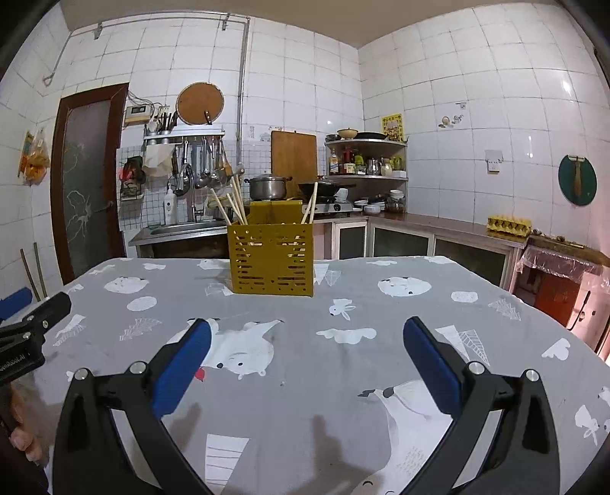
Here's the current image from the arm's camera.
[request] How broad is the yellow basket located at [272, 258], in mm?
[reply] Edge to edge, the yellow basket located at [272, 258] spans 148 millimetres.
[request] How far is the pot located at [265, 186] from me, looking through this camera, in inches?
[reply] Looking through the camera, the pot located at [265, 186] is about 56.0 inches away.
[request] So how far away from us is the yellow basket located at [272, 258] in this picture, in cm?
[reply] Relative to the camera, the yellow basket located at [272, 258] sits at a depth of 40.5 centimetres.
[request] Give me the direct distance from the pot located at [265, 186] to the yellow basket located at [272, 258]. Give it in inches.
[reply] Going straight from the pot located at [265, 186] to the yellow basket located at [272, 258] covers 43.9 inches.
